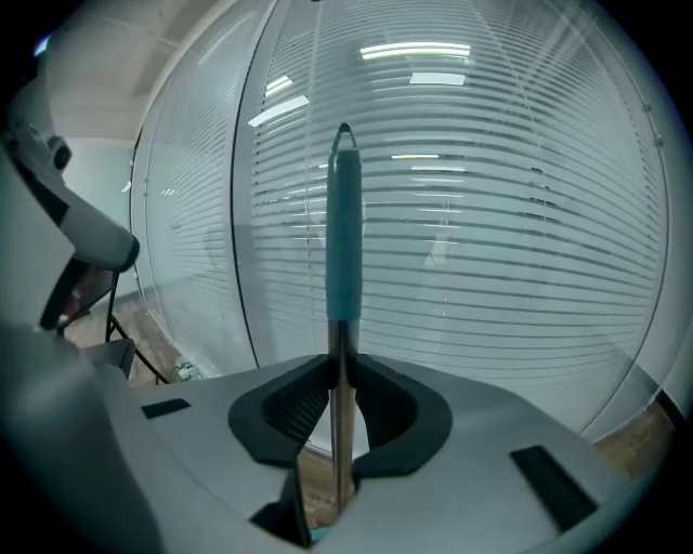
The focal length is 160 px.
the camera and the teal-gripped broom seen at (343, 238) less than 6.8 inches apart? yes
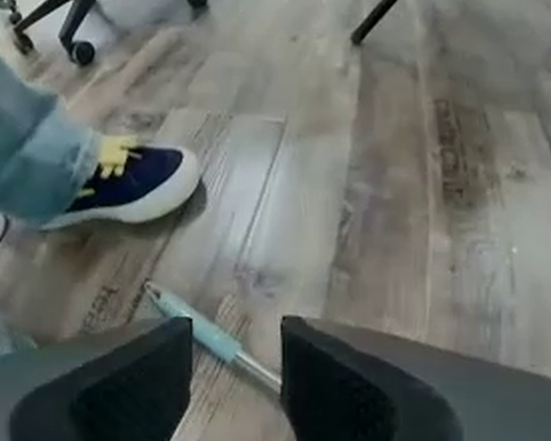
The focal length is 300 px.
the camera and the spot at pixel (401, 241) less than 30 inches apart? yes
